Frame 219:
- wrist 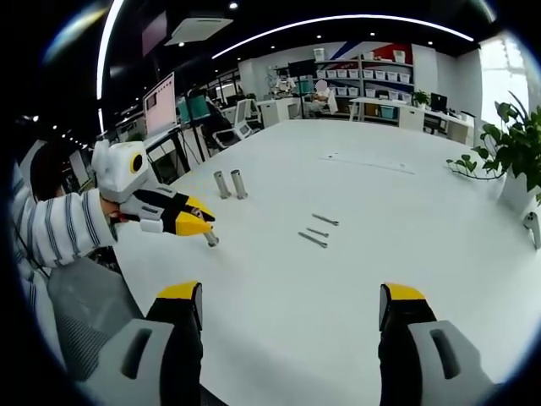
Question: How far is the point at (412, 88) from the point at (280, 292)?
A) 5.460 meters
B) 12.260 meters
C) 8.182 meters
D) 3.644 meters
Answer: A) 5.460 meters

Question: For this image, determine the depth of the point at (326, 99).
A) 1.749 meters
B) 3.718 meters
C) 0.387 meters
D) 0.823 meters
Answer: B) 3.718 meters

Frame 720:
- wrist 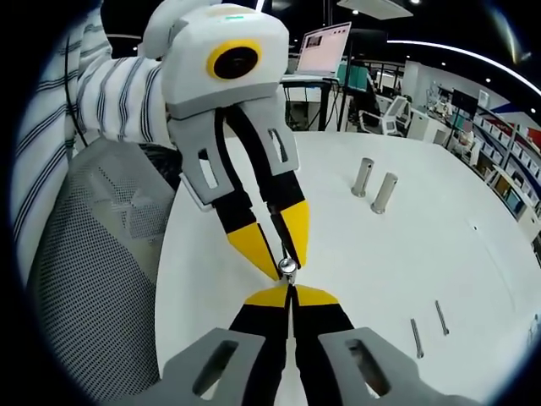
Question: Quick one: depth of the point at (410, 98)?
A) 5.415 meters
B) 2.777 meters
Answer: B) 2.777 meters

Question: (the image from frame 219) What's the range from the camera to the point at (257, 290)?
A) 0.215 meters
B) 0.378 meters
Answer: A) 0.215 meters

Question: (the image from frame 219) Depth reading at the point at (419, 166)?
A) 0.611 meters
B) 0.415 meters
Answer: B) 0.415 meters

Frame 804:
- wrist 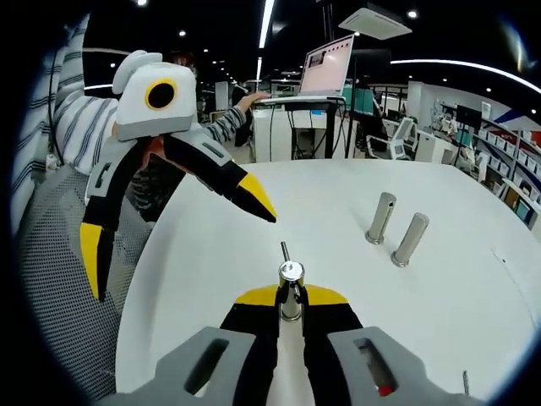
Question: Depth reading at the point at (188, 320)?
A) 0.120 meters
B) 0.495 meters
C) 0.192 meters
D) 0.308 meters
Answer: A) 0.120 meters

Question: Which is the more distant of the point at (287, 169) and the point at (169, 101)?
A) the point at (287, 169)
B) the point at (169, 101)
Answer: A) the point at (287, 169)

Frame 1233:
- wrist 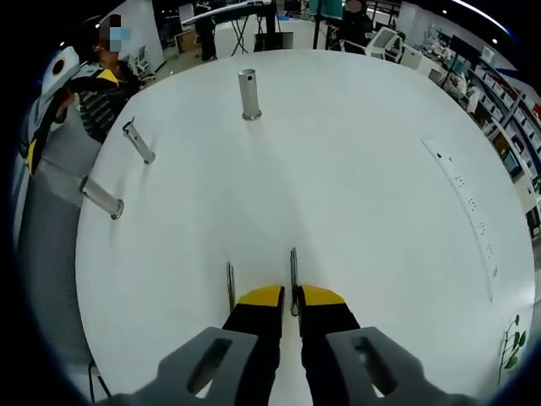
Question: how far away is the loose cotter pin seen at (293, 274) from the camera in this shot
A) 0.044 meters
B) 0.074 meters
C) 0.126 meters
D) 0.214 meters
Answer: C) 0.126 meters

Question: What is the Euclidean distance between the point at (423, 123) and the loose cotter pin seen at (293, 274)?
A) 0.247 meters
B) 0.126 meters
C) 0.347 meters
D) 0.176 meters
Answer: C) 0.347 meters

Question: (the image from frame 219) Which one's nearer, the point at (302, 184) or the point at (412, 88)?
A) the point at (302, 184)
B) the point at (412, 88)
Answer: A) the point at (302, 184)

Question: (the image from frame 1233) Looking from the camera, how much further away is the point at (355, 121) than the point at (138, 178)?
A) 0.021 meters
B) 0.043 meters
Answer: B) 0.043 meters

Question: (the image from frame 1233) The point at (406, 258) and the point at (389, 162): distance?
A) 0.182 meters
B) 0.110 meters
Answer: B) 0.110 meters

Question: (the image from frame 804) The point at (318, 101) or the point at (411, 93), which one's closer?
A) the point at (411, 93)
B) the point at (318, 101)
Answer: B) the point at (318, 101)

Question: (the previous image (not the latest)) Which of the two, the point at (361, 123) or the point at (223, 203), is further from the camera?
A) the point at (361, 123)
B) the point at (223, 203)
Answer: A) the point at (361, 123)

